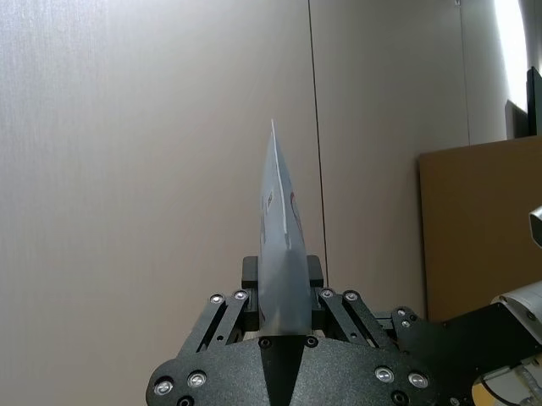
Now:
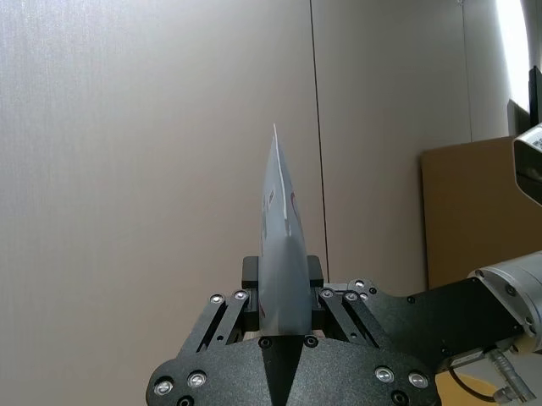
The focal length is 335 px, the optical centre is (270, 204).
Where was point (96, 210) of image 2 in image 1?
[101, 216]
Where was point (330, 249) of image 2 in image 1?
[329, 252]
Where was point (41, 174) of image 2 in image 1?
[48, 183]
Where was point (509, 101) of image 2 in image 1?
[507, 102]
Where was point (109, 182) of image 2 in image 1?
[114, 189]
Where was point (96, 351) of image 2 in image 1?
[101, 354]
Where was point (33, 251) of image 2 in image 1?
[40, 258]
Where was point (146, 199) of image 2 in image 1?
[150, 205]
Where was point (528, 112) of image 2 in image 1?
[525, 112]
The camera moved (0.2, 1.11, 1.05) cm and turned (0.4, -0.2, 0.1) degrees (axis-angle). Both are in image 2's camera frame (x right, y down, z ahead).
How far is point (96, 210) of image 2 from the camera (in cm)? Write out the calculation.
Match in image 1: (101, 216)
Lens distortion: small
With the camera's turn undone = (101, 216) rotated by (-0.4, 0.2, -0.1) degrees = (102, 219)
Disparity in y = 219 − 210 = 9 px, too small to triangulate
Estimated depth ≈ 37.6 cm
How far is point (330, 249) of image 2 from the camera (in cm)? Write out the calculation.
Match in image 1: (329, 252)
Lens distortion: small
With the camera's turn undone = (329, 252) rotated by (-0.4, 0.2, -0.1) degrees = (330, 254)
Disparity in y = 254 − 249 = 5 px, too small to triangulate
Estimated depth ≈ 66.7 cm
